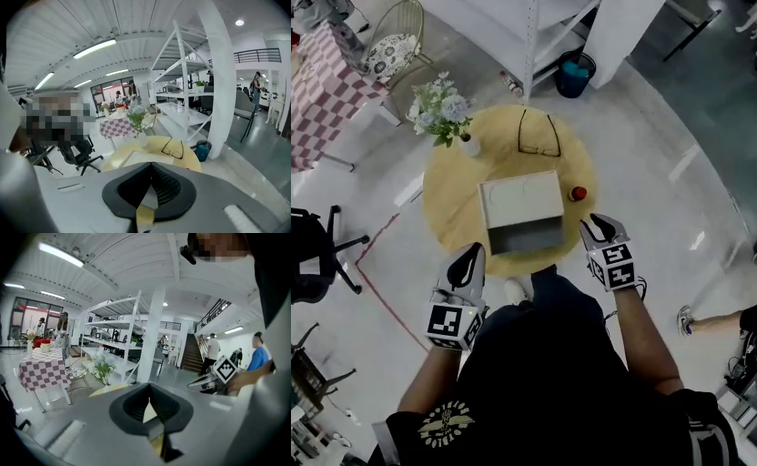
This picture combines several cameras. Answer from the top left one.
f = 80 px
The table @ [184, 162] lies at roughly 0.35 metres from the camera.
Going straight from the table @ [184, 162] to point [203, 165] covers 1.01 metres.
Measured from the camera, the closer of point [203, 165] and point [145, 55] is point [203, 165].
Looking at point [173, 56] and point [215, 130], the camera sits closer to point [215, 130].
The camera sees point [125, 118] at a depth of 1.33 metres.
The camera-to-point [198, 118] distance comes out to 1.09 metres.
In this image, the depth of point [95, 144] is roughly 2.06 metres.
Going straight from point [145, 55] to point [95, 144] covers 4.11 metres.
